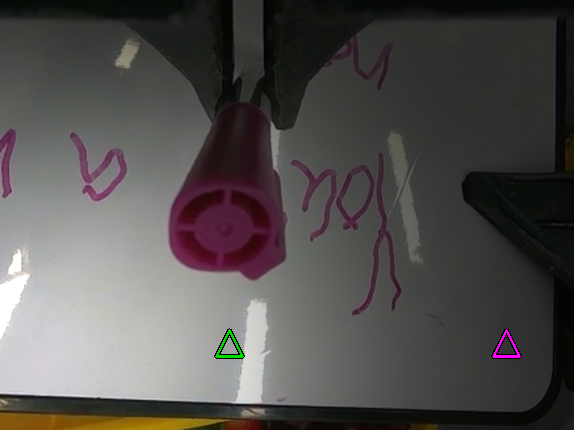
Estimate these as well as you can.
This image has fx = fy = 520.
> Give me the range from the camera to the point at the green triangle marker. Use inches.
About 7.8 inches from the camera.
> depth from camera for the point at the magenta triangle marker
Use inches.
Estimated at 9.9 inches.
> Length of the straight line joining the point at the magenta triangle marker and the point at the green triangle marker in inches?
Estimated: 5.3 inches.
